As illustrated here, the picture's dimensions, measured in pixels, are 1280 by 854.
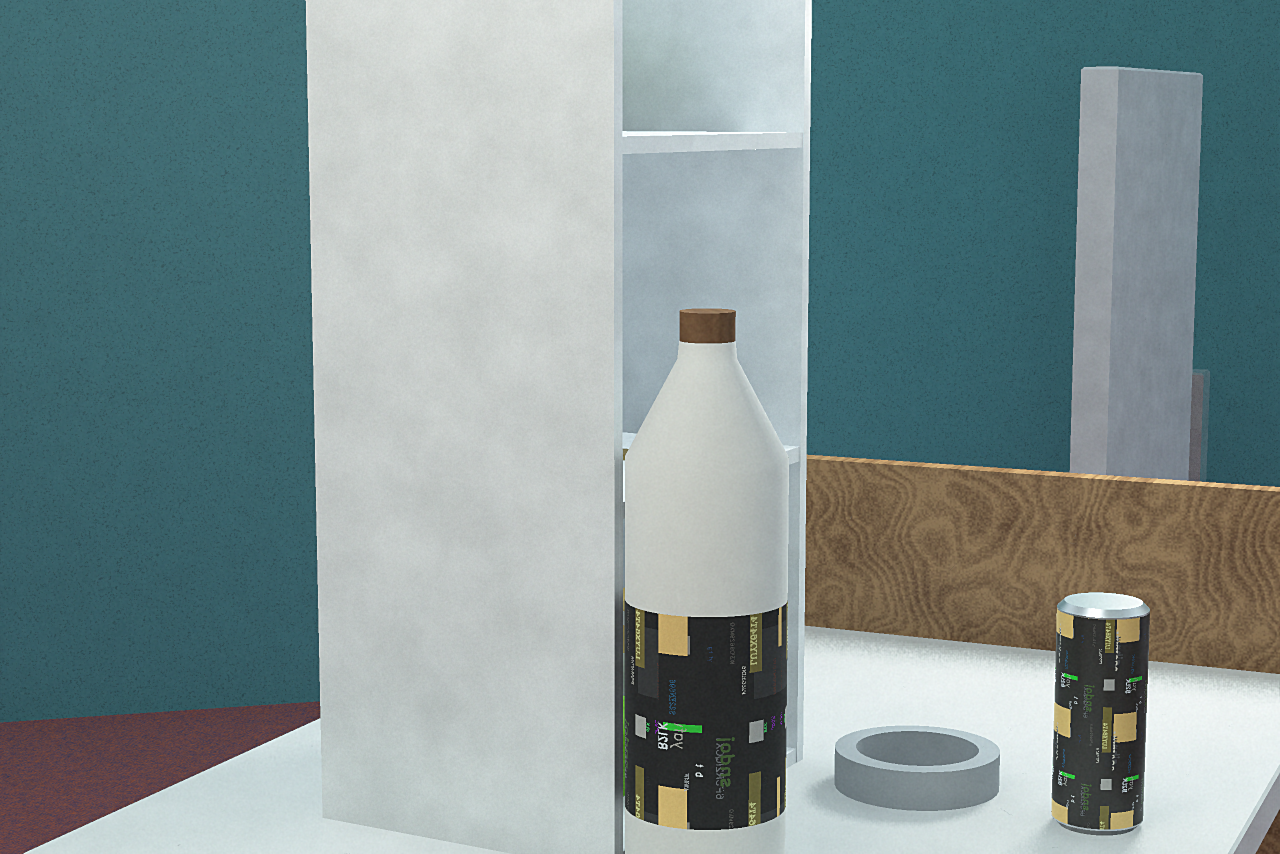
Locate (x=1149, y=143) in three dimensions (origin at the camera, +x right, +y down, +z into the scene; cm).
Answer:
(77.5, -43.1, 337.6)

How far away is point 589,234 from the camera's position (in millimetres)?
1180

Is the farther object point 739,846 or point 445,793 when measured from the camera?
point 445,793

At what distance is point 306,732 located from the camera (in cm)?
149.8

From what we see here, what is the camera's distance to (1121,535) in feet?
5.544

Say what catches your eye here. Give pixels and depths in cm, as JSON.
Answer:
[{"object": "bottle", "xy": [706, 609], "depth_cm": 115.5}, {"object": "can", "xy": [1100, 713], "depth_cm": 127.2}]

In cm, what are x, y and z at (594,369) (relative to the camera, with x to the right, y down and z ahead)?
(-2.4, -3.1, 118.9)

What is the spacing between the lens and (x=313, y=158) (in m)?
1.261

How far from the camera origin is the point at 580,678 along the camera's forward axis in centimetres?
121.8

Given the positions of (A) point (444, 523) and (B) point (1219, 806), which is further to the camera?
(B) point (1219, 806)

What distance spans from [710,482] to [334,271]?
0.881ft

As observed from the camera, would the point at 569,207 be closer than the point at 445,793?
Yes

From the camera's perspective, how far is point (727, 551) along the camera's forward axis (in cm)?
115.2

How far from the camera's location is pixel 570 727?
48.22 inches

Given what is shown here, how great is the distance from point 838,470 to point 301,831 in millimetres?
635

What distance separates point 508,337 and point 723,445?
0.472ft

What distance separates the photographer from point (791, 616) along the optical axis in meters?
1.418

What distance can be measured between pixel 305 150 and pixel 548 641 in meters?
2.874
